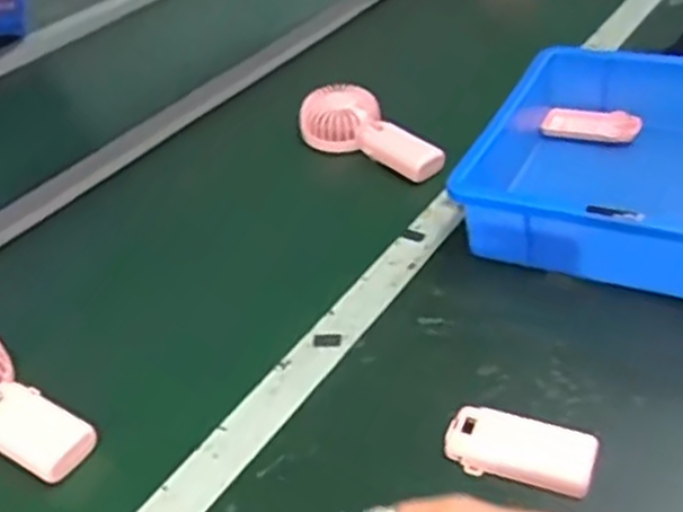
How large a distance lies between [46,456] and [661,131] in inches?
24.65

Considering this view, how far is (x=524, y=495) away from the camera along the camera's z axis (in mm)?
521

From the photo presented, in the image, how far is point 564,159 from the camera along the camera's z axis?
83.5 cm

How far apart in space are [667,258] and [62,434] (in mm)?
461

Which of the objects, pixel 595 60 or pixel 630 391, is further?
pixel 595 60

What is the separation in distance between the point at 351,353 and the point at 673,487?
0.815ft

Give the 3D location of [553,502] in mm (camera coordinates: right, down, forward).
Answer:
(133, 153, 514)

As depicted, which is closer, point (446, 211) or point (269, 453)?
point (269, 453)

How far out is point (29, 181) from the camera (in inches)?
49.22

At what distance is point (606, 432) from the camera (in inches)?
21.09

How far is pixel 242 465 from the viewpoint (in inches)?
21.85

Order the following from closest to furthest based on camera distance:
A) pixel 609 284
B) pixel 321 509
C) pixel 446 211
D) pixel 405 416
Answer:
pixel 321 509
pixel 405 416
pixel 609 284
pixel 446 211

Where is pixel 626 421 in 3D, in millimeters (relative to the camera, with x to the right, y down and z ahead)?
(189, 110, 541)

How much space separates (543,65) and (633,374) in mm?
392

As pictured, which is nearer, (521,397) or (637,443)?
(637,443)

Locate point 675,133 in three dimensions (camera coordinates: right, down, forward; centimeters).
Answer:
(33.7, -12.3, 79.9)

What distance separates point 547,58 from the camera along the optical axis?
2.758ft

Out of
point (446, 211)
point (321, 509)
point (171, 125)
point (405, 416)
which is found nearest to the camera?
point (321, 509)

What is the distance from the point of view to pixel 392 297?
2.229ft

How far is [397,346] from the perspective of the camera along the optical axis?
635mm

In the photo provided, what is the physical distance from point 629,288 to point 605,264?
27 mm

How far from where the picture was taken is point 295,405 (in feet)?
1.949

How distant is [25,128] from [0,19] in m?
0.163
